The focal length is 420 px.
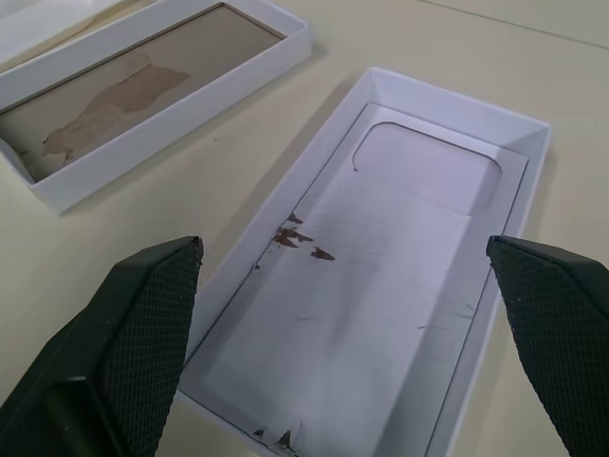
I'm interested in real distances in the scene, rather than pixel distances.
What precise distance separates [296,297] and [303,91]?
0.130 meters

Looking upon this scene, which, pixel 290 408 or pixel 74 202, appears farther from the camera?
pixel 74 202

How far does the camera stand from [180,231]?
7.66 inches

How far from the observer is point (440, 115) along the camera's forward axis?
223 millimetres

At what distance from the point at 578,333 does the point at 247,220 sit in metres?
0.148

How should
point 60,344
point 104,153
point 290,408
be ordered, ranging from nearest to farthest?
point 60,344 < point 290,408 < point 104,153

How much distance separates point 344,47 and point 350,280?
0.164 metres

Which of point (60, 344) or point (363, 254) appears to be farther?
point (363, 254)

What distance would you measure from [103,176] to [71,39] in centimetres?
15.4

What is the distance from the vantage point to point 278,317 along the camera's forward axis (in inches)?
6.64

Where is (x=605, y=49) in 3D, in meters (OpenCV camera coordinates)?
(0.186, -0.111, 0.251)

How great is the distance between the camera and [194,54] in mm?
270

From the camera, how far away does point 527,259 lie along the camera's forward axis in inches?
3.39

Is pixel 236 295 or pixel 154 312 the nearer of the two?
pixel 154 312

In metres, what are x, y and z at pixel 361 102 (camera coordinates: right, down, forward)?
(0.031, -0.070, 0.230)

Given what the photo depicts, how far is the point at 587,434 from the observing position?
0.220ft

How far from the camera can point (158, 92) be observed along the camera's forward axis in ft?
0.822

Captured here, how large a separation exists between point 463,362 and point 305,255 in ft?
0.250

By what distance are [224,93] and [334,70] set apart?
0.227 ft

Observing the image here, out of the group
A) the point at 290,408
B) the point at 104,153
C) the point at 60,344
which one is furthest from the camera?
the point at 104,153

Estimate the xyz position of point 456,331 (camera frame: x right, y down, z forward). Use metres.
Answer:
(0.059, 0.040, 0.161)

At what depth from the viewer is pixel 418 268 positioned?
0.179m

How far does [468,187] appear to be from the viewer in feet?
0.662
